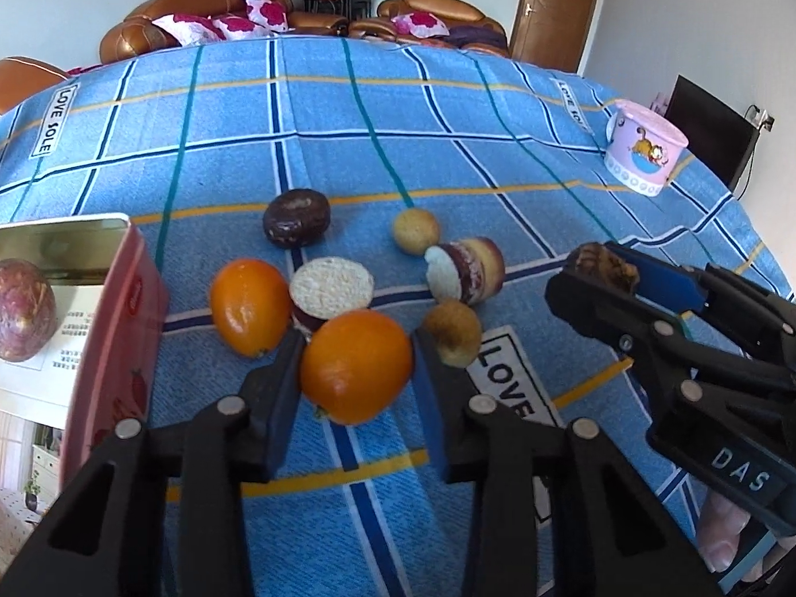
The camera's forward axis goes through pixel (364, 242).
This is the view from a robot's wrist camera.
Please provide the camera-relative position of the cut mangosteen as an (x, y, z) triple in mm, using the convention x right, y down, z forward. -10, 15, 136
